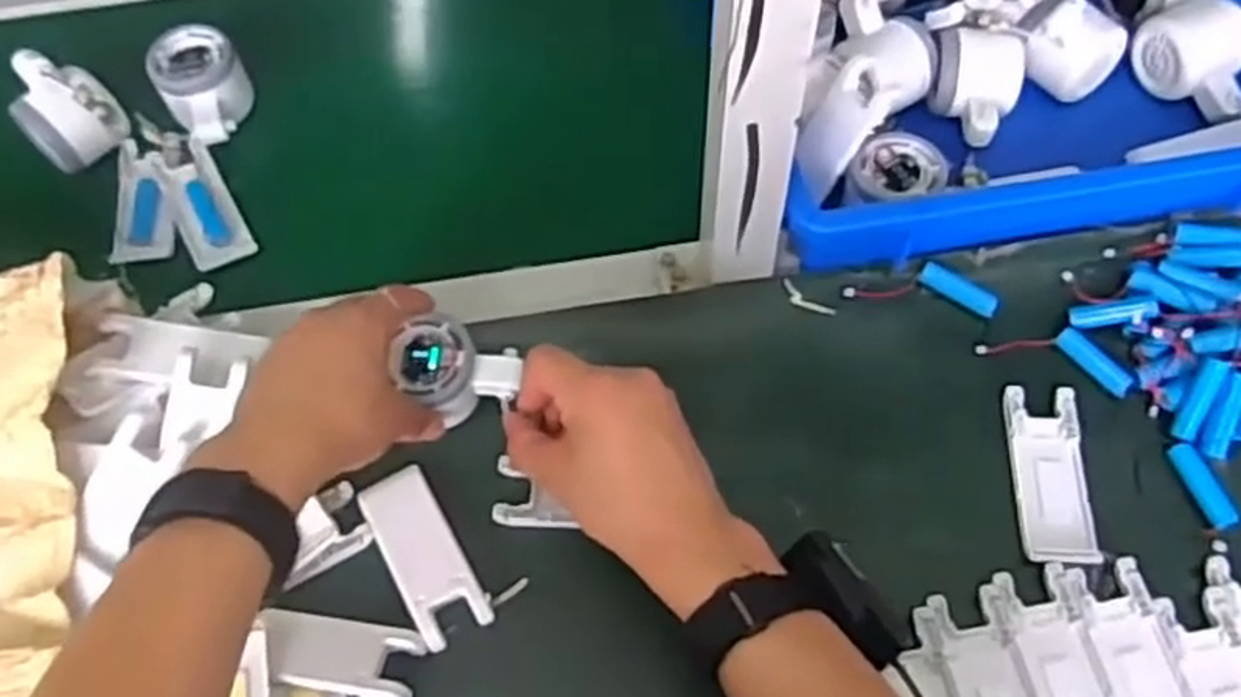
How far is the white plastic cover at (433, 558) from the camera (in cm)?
57.3
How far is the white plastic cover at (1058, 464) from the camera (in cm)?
58.0
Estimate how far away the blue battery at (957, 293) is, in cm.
63.2
